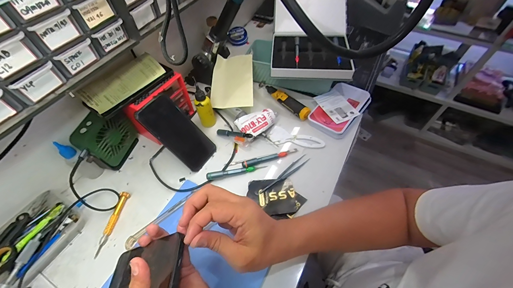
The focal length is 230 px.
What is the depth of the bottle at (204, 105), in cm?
51.1
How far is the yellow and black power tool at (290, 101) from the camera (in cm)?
57.5
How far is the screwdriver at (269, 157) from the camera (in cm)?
48.9
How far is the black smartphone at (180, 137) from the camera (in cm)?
47.1
